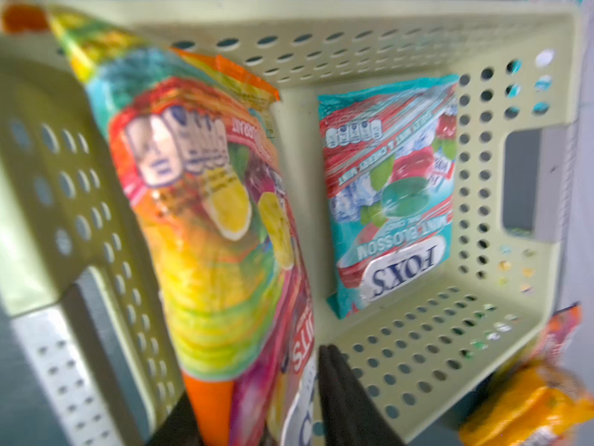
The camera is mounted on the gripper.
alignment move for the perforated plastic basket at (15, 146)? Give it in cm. 6.4 cm to the left / 7.5 cm up
